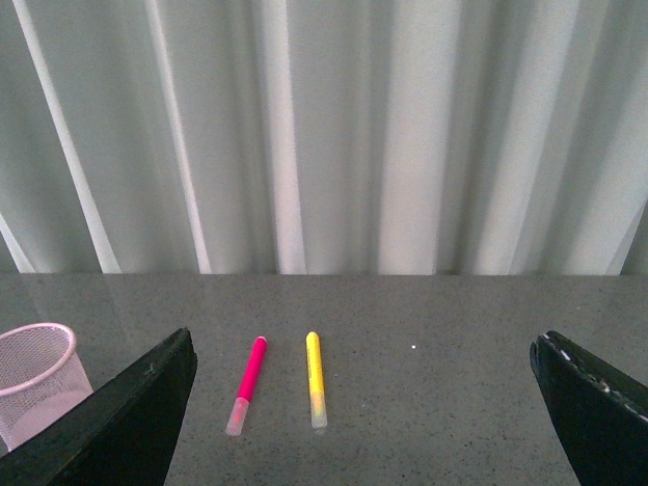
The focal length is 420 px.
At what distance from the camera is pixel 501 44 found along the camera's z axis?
0.526 metres

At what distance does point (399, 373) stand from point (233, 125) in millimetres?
400

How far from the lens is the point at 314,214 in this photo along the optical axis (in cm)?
62.3

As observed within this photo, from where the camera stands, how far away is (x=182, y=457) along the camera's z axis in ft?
1.259

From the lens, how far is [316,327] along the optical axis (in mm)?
550

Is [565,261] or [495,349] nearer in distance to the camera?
[495,349]

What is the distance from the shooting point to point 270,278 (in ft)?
2.172

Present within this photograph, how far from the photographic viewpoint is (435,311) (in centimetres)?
57.7

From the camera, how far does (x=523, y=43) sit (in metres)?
0.507

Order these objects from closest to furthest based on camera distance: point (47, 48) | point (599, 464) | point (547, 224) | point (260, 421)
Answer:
point (599, 464) < point (260, 421) < point (47, 48) < point (547, 224)

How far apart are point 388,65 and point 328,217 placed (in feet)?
0.749

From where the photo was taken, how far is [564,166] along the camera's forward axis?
0.605m

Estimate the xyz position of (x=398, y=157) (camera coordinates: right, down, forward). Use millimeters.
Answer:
(103, -118, 573)

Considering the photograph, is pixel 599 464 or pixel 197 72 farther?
pixel 197 72

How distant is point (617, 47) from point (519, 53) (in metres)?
0.130

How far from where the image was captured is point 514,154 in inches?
22.01

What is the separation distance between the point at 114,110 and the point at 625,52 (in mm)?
677

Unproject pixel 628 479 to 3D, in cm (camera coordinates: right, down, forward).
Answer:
(5.3, 4.1, 7.1)

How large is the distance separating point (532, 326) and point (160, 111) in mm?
590

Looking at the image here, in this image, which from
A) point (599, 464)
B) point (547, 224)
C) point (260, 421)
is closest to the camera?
point (599, 464)

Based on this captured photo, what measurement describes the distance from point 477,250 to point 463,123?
20.5cm

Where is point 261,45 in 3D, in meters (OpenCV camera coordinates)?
(-0.079, -0.248, 0.521)

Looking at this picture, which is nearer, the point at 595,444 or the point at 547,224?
the point at 595,444
